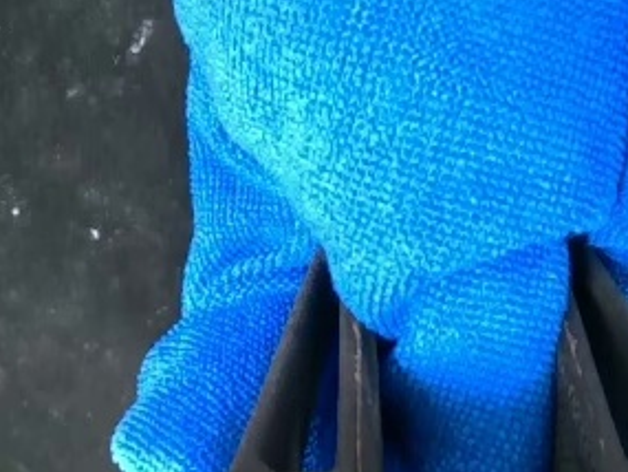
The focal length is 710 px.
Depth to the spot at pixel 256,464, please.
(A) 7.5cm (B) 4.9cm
A
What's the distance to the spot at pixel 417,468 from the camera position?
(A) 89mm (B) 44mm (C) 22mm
A
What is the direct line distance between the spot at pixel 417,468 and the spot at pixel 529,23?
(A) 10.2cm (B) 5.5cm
B
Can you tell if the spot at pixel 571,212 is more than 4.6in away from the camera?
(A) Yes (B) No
B
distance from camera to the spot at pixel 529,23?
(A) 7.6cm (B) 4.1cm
A
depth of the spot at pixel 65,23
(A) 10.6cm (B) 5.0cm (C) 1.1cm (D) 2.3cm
A
